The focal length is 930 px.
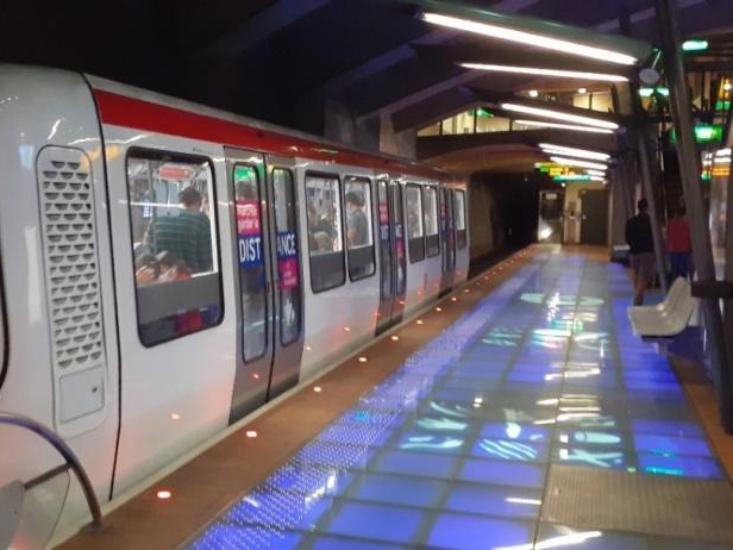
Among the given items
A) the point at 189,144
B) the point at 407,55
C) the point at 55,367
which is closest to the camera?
the point at 55,367

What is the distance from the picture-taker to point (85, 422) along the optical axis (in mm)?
4404

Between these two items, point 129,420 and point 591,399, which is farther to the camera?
point 591,399

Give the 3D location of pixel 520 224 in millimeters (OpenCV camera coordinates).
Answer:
(7722, -2553, 47961)

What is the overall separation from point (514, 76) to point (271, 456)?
48.6 feet

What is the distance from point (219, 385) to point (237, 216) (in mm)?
1207

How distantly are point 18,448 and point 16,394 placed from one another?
24 centimetres

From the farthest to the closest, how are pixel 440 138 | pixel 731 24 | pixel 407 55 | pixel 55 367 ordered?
pixel 440 138 > pixel 407 55 > pixel 731 24 > pixel 55 367

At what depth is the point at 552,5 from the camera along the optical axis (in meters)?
14.1

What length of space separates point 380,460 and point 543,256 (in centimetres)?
2303

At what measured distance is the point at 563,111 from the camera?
11601 millimetres

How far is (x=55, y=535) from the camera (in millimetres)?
4250

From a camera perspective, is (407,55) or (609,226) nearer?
(407,55)

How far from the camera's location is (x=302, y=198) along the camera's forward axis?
8.06m

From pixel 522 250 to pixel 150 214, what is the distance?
27.4 meters

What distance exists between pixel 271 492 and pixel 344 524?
562 millimetres

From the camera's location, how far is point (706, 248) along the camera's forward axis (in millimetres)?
6595

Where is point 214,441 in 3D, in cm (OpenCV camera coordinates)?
(-97, 107, 592)

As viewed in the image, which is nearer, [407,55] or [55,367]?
[55,367]

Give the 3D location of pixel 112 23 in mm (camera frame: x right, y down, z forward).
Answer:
(-2607, -2589, 9384)

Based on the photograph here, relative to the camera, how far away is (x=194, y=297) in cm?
570

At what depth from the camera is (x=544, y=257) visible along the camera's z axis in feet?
90.1

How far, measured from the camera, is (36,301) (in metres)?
4.05
